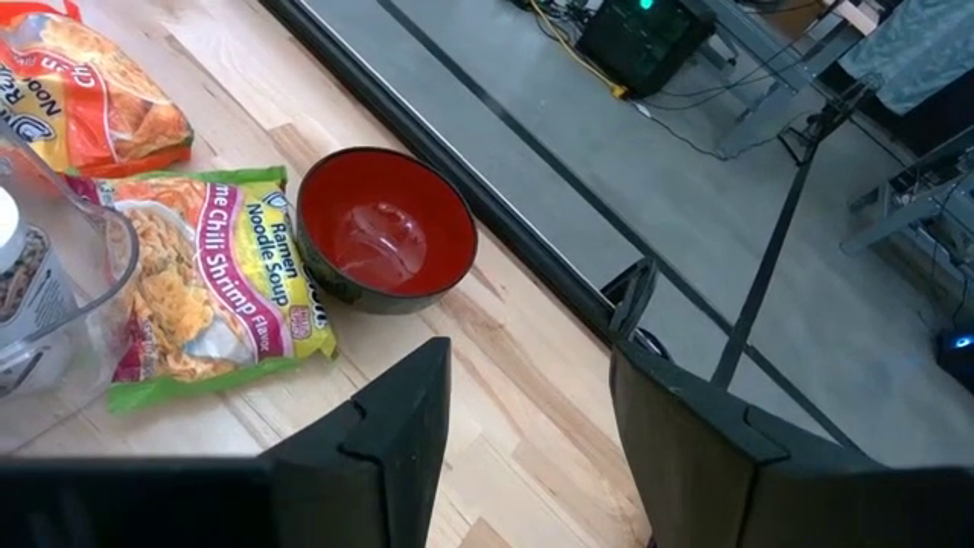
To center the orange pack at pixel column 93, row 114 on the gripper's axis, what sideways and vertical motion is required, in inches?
left: 9.7 / up: 1.7
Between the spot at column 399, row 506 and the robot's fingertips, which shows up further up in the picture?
the robot's fingertips
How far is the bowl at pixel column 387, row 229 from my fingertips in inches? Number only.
9.7
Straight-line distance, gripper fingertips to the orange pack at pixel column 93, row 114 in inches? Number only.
12.9
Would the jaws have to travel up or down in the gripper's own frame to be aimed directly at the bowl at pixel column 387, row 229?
down
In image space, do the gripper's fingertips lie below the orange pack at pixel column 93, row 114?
yes
